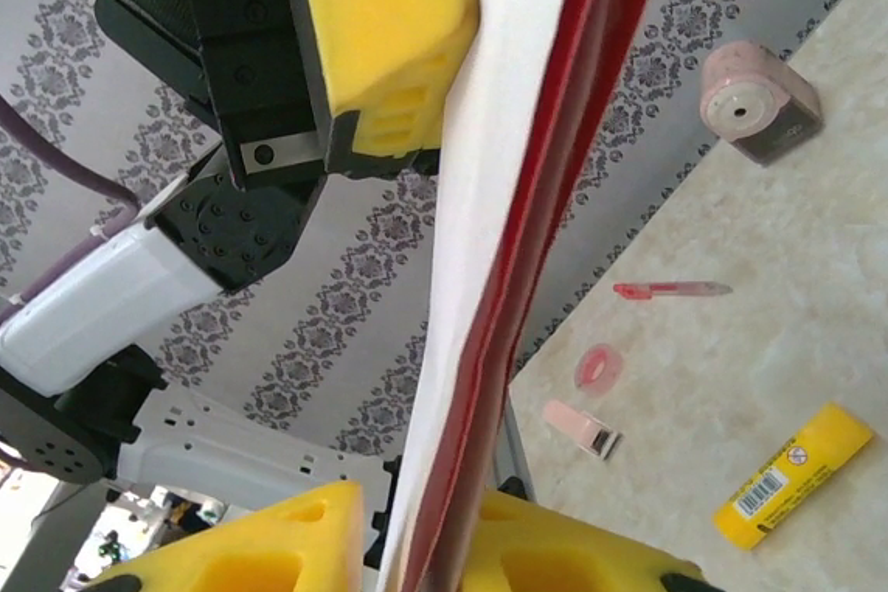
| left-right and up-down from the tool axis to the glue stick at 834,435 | 233 millimeters to the right; 143 millimeters down |
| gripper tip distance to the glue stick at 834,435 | 330 millimeters |
